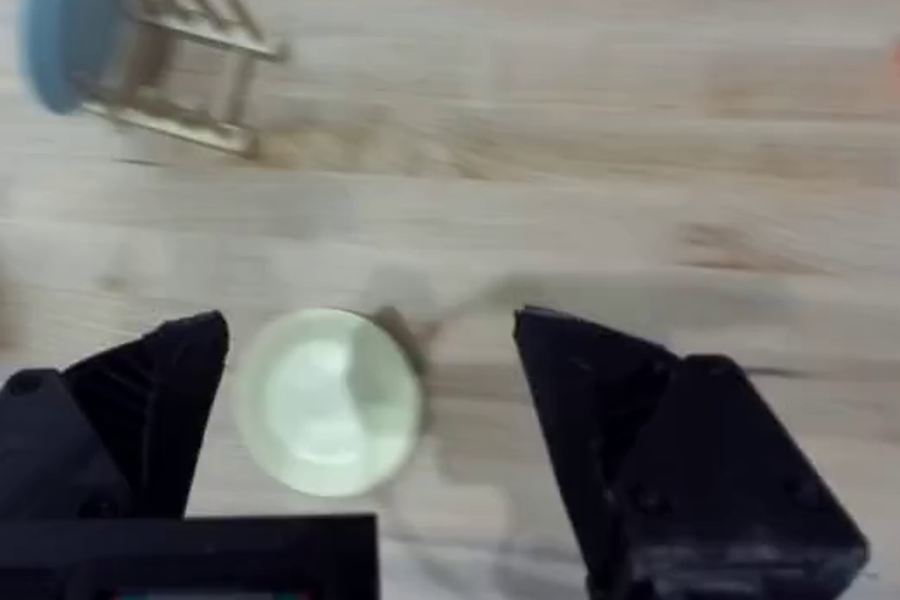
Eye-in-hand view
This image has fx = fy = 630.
I'm curious how wide the cream plate at (323, 402) is. A rough figure will do. Write numbers in words.
Twelve centimetres.
Estimate how far from the lens the cream plate at (323, 402) is. A rough figure will do. Write numbers in words.
Forty centimetres.
